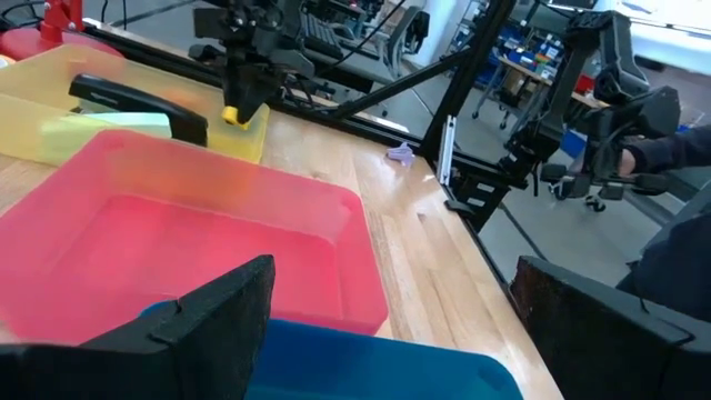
Tell me which of the surface at (389, 136) and the surface at (416, 383) sits nearer to the lens. -> The surface at (416, 383).
What margin of depth does the surface at (437, 40) have over the surface at (223, 243) in millimetres? -> 4507 mm.
between the surface at (90, 330) and the surface at (193, 185) which is further from camera -> The surface at (193, 185).
What depth would a depth sensor at the camera report for the surface at (621, 210) in millimetres? -> 4499 mm.
